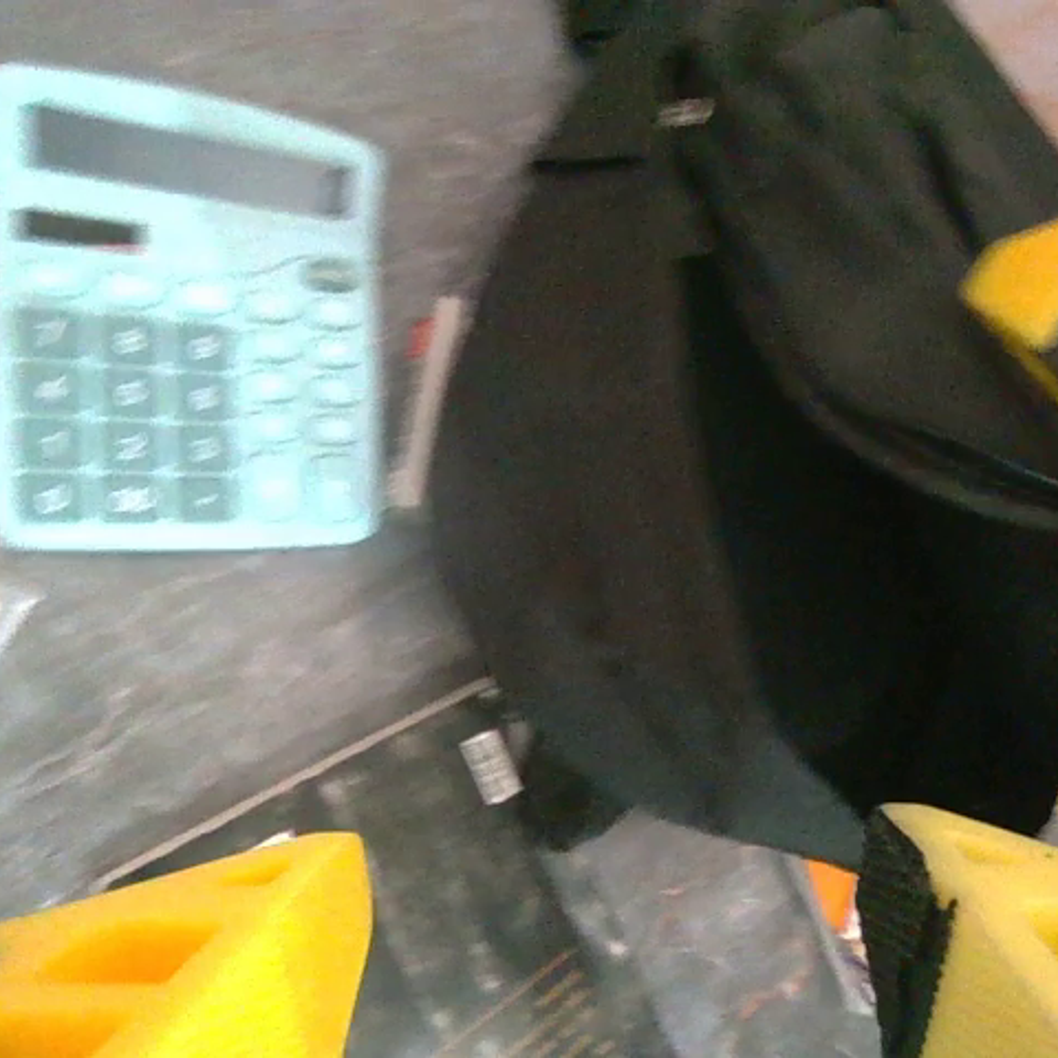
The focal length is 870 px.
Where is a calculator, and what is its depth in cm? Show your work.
Position in the image: (181, 318)
Opposite edges: (182, 91), (182, 549)
Size in pixels = 549 - 91 = 458 px
True size ~ 14.8 cm
Depth = focal length * true size / size in pixels = 870 * 14.8 / 458 = 28.1 cm
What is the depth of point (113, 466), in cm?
27.3
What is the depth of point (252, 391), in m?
0.295
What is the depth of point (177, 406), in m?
0.283
